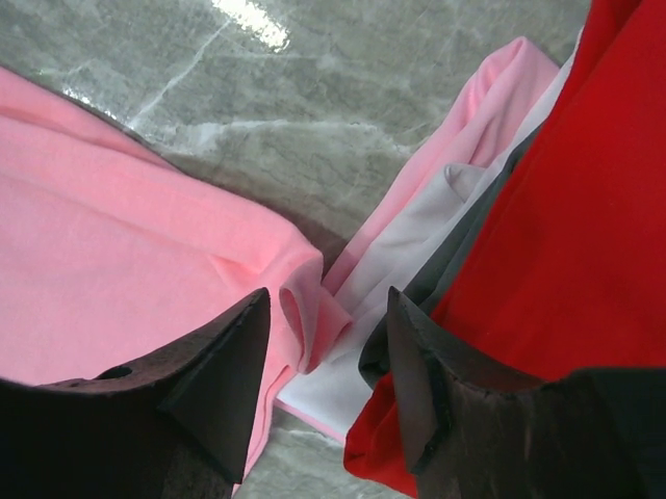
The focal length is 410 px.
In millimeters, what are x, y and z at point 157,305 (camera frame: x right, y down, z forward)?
(-101, 32, 224)

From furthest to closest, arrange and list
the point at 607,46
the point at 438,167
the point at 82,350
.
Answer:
the point at 82,350 > the point at 438,167 > the point at 607,46

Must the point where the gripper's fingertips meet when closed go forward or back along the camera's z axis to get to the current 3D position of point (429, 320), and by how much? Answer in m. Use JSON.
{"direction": "back", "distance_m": 0.040}

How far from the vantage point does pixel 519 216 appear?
0.418 ft

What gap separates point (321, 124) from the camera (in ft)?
0.62

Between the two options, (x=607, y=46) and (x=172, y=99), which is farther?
(x=172, y=99)

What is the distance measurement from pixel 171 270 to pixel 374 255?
111 millimetres

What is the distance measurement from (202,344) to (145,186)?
12.2 cm

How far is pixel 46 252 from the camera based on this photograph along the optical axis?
0.22 metres

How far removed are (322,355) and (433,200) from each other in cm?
8.0

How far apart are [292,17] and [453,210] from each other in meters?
0.11

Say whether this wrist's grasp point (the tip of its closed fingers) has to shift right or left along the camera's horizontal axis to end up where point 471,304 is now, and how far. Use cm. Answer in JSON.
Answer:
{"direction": "right", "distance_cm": 4.7}

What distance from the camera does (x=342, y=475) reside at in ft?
0.85

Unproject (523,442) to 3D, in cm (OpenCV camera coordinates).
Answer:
(2.0, 2.1, 4.3)

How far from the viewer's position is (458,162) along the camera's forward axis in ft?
0.55

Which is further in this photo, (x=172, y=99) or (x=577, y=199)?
(x=172, y=99)

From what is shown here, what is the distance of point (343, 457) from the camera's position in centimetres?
15.6

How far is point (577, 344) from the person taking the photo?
13.8 cm

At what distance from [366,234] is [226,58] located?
10.2cm

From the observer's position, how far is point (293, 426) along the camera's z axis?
24.9 centimetres

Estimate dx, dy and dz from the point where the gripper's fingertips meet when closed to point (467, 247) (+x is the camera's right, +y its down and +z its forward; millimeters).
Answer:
(54, -18, 9)

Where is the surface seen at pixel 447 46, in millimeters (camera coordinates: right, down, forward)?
(47, -88, 177)

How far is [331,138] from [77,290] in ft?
0.53

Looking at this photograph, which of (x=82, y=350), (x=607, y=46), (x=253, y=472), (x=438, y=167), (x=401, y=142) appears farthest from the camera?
(x=253, y=472)

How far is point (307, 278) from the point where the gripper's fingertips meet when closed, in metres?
0.01

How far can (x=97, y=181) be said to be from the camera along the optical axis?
0.19 meters

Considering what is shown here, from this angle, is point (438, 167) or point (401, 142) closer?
point (438, 167)
